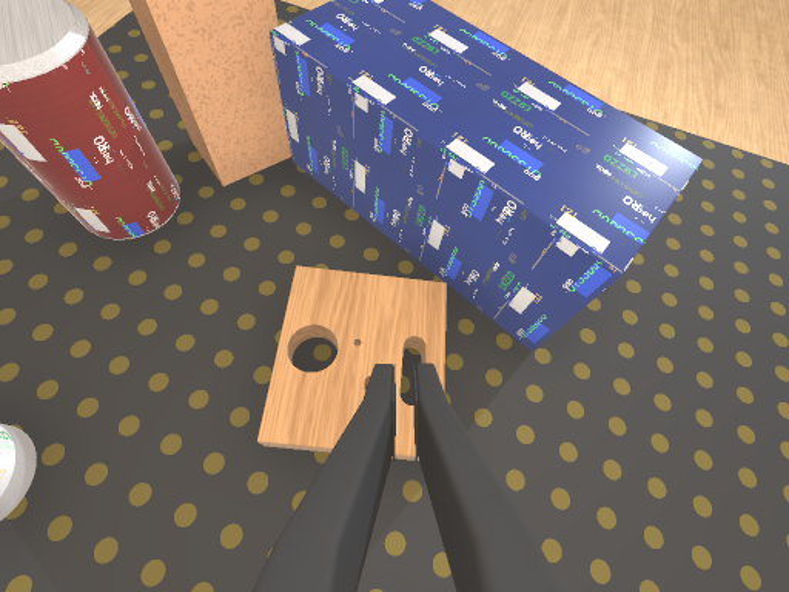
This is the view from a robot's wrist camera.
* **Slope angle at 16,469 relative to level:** 89 deg
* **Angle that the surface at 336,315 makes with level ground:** 0 deg
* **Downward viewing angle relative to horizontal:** 63 deg
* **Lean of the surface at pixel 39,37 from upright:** 90 deg
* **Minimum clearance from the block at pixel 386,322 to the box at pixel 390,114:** 0.4 inches
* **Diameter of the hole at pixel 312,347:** 1.1 inches
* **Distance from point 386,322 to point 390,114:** 4.5 inches
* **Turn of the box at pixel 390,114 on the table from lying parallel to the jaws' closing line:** 42 deg
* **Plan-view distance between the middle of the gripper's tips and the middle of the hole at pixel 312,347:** 2.4 inches
